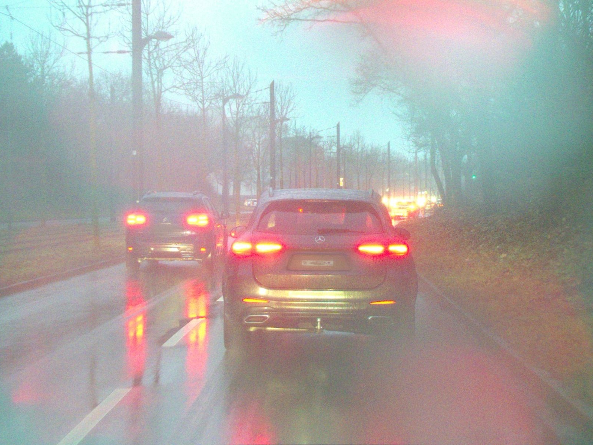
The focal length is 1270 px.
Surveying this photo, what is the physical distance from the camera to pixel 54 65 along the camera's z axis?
62696mm

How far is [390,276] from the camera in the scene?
11.2 metres

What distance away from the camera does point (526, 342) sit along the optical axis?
40.2ft

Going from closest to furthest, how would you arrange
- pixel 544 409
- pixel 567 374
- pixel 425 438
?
pixel 544 409 → pixel 567 374 → pixel 425 438

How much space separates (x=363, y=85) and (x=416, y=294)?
191 cm

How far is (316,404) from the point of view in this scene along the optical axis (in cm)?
1117

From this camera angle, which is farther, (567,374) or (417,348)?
(417,348)

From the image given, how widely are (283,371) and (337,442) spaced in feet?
2.55

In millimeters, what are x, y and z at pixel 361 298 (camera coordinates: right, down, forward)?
(578, 667, 11252)

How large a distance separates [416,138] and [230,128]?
1.65m

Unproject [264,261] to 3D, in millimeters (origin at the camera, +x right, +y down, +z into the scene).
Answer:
(-287, 348, 11297)

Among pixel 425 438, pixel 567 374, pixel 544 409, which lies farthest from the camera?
pixel 425 438

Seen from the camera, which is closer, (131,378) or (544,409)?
(544,409)

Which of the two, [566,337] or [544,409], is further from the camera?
[566,337]

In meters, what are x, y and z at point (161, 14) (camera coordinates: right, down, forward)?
(-4.49, -6.88, 42.31)

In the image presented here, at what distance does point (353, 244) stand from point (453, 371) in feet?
4.63

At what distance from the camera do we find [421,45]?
117ft

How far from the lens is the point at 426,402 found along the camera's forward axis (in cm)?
1106

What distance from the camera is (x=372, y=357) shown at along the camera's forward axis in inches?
440

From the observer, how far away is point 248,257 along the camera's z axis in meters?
11.3

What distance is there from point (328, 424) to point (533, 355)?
1.95 m

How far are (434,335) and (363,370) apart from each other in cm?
70

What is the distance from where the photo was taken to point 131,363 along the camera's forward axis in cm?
1128
